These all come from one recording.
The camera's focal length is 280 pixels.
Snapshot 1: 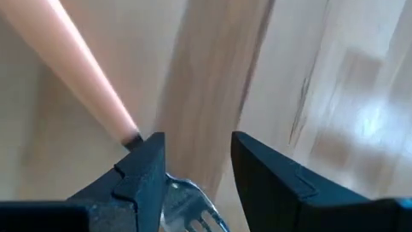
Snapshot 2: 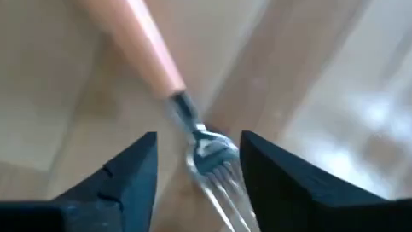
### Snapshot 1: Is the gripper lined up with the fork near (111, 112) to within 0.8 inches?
no

